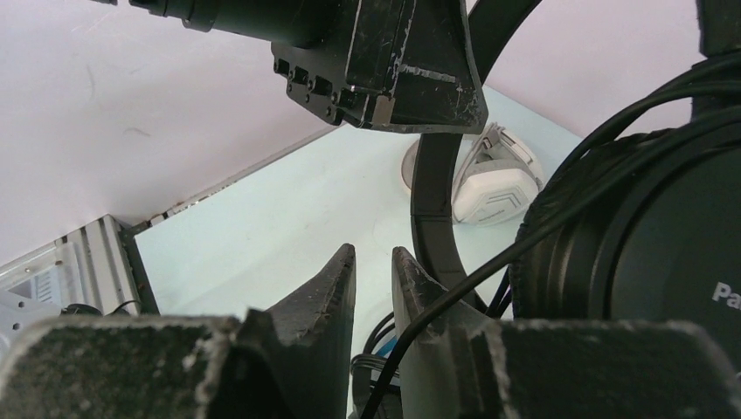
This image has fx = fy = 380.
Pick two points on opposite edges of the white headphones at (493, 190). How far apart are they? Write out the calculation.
Real size ≈ 13.3 cm
Endpoints: (476, 224), (520, 140)
Size in pixels = √((520 - 476)² + (224 - 140)²) = 95 px
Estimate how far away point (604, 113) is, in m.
0.594
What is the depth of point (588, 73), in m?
0.584
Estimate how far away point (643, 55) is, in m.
0.506
